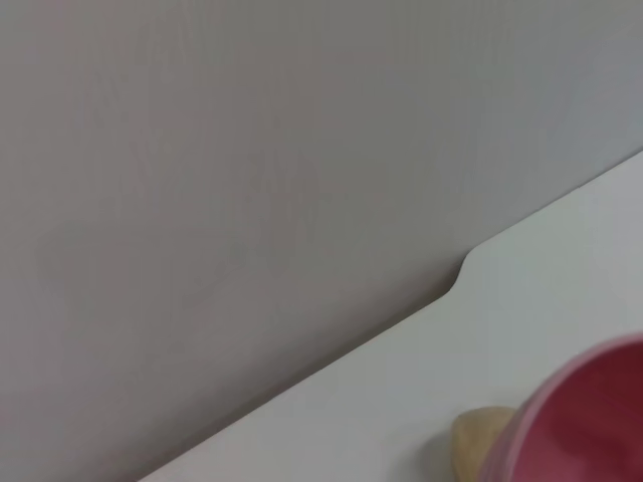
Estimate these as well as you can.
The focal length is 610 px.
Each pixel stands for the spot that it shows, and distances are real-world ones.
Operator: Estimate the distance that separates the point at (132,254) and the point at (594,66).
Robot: 0.356 m
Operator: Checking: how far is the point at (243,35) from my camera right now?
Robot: 0.271 m
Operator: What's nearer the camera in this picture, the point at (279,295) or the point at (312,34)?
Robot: the point at (312,34)
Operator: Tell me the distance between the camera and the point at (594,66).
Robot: 0.452 m
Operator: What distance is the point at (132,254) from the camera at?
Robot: 0.306 m
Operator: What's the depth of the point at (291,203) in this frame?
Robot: 0.352 m
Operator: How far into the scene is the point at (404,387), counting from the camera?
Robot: 0.416 m
